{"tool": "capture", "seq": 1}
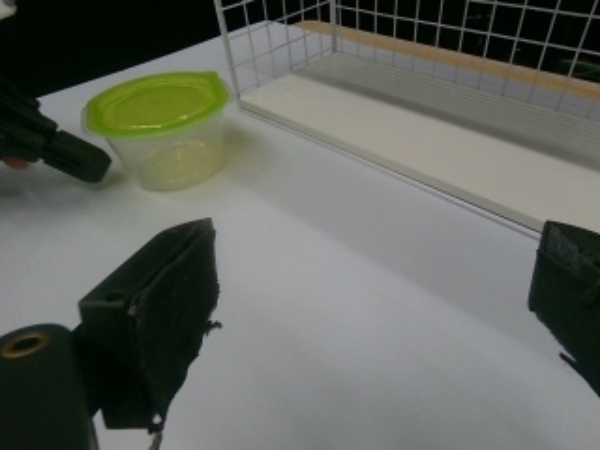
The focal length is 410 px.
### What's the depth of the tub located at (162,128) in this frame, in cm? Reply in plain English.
Roughly 29.3cm.

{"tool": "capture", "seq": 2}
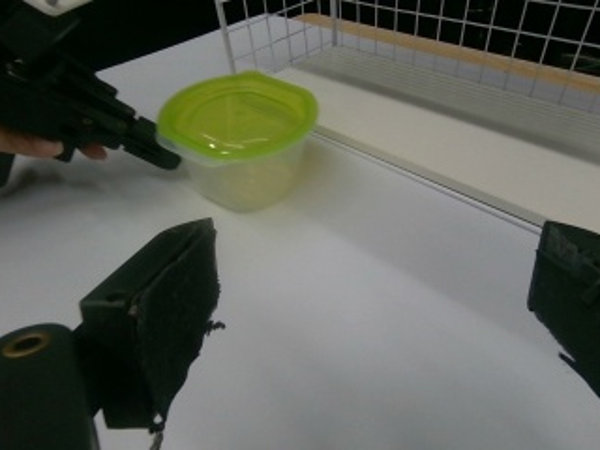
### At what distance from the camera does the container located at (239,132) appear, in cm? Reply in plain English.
31.7cm from the camera.

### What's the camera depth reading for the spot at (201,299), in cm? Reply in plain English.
That's 8.7cm.

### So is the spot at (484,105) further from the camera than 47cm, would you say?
no

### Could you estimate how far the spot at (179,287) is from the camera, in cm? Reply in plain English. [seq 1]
That's 7.9cm.

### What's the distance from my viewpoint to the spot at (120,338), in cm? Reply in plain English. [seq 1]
It's 6.7cm away.

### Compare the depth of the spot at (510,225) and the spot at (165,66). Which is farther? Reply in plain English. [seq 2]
The spot at (165,66) is farther.

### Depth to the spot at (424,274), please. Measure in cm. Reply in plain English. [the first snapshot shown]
Roughly 24.6cm.

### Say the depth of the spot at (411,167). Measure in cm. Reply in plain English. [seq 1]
It's about 30.8cm away.

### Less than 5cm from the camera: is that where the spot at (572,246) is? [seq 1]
no

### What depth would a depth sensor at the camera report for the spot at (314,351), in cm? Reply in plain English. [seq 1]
Looks like 21.6cm.

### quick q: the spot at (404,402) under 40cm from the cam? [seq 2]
yes

